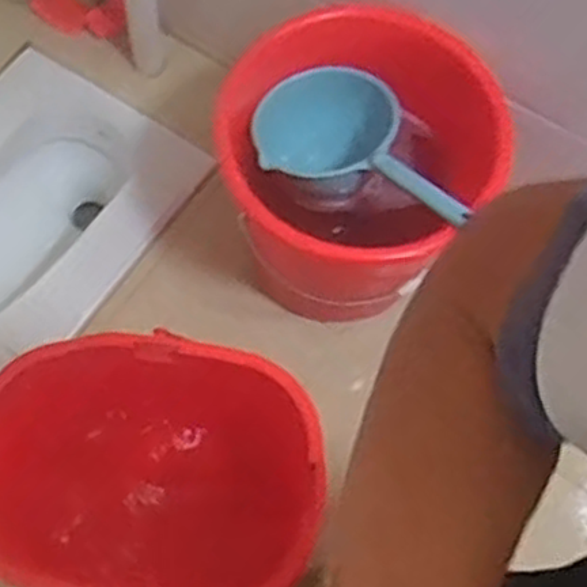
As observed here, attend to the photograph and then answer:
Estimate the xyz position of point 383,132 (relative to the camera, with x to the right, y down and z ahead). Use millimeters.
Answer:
(123, -222, 1255)

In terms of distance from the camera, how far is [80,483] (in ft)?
3.777

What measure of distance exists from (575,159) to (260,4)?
531 millimetres

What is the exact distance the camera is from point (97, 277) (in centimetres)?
140.0

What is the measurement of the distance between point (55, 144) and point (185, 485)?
0.694m

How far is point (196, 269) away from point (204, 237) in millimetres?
55

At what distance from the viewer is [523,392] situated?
0.996 feet

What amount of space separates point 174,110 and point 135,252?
1.086 feet

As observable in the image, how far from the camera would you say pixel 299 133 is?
1234 millimetres

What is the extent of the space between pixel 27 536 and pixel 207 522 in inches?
9.95

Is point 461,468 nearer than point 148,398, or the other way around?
point 461,468

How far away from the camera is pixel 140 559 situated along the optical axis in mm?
1161

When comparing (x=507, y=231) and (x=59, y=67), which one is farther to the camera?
(x=59, y=67)

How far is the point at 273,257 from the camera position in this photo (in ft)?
3.929

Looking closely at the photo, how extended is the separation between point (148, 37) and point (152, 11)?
6.7 cm

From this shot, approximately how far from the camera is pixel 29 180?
1582 mm

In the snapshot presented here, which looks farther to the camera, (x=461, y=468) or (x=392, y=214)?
(x=392, y=214)

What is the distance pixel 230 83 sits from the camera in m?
1.167

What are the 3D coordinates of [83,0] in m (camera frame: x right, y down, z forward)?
(-0.374, -0.522, 1.578)

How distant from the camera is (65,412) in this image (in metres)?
1.170

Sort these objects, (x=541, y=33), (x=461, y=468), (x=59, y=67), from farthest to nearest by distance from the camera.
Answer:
(x=59, y=67) → (x=541, y=33) → (x=461, y=468)

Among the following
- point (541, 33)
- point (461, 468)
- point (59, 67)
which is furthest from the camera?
point (59, 67)

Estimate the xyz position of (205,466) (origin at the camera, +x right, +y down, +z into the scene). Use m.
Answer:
(-0.122, 0.240, 1.250)
